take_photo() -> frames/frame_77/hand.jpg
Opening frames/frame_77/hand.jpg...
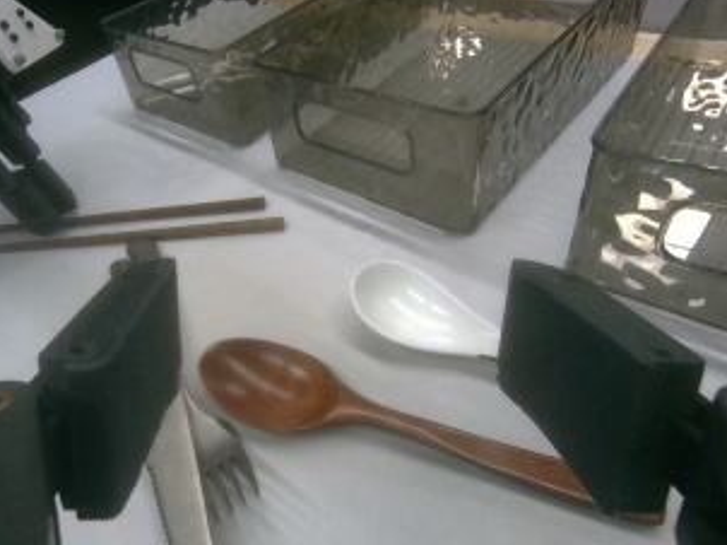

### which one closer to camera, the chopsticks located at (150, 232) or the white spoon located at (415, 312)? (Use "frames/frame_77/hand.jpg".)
The white spoon is nearer.

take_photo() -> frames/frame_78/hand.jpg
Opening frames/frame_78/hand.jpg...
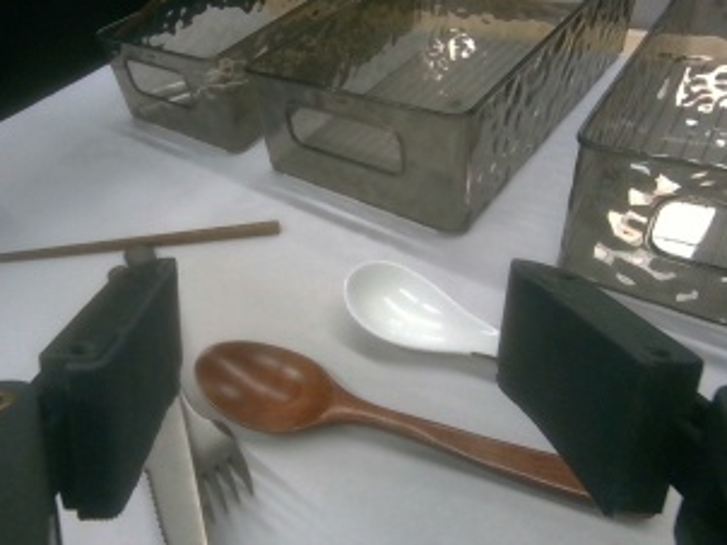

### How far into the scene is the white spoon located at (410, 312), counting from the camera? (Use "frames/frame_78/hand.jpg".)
Maybe 247mm.

